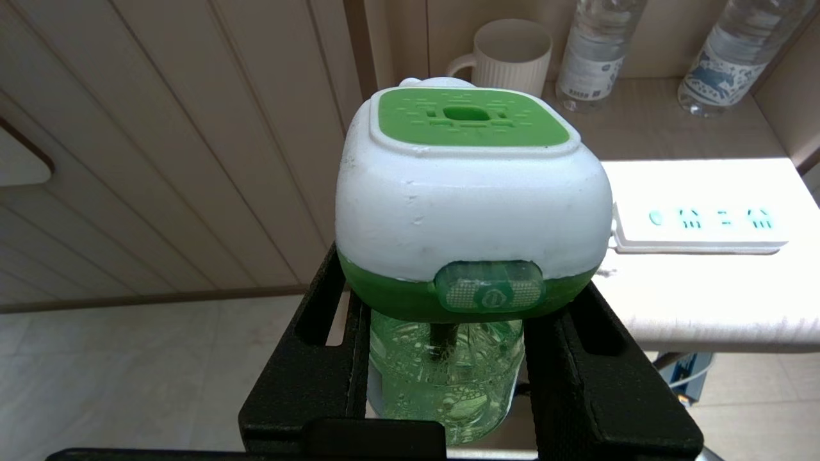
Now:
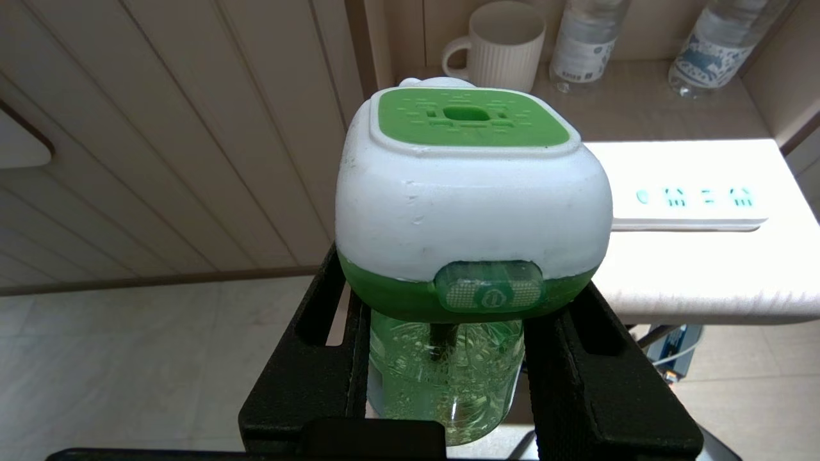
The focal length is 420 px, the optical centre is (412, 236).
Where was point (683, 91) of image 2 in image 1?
[693, 109]
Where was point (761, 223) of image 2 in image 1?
[781, 246]
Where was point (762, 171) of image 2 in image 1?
[779, 190]
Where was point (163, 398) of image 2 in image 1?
[159, 420]
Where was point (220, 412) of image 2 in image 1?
[217, 435]
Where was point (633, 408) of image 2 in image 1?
on the gripper
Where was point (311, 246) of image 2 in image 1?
[311, 264]
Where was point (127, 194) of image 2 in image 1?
[127, 212]
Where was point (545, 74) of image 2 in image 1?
[552, 92]
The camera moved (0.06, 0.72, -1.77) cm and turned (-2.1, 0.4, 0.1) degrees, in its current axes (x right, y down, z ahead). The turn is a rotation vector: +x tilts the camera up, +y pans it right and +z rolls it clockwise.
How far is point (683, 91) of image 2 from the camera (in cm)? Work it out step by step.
In image 1: (693, 109)
Lens distortion: small
Without the rotation = (693, 109) rotated by (2.1, -0.4, -0.1) degrees = (692, 92)
Disparity in x = 692 - 683 = 9 px, too small to triangulate
Estimated depth ≈ 55.1 cm
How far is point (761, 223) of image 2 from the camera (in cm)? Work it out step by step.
In image 1: (781, 246)
Lens distortion: small
Without the rotation = (781, 246) rotated by (2.1, -0.4, -0.1) degrees = (776, 230)
Disparity in x = 776 - 761 = 15 px
Pixels from centre = 776 - 412 = 364 px
Depth = (focal length × move right - pixels from centre × move ahead) / disparity = (420 × 0.06 - 364 × (-1.77)) / 15 = (25.2 - (-644.28)) / 15 = 669.48 / 15 = 44.6 cm
